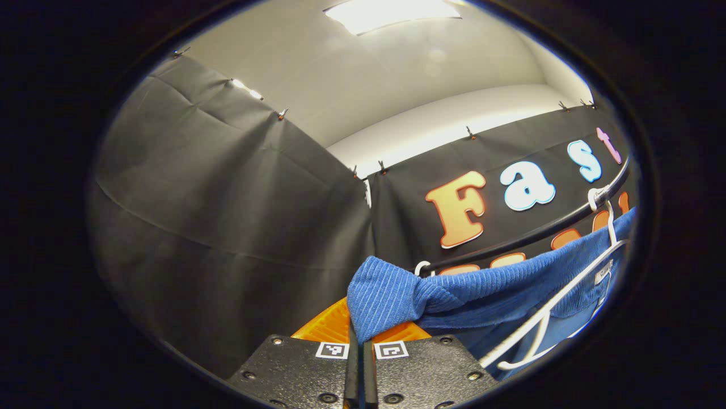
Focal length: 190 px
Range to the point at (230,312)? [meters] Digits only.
0.266
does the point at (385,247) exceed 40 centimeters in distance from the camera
yes
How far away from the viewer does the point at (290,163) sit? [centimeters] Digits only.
63.3
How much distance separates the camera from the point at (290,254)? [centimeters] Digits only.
49.0
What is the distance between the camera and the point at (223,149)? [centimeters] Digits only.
40.6
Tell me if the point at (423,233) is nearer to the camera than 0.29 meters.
no
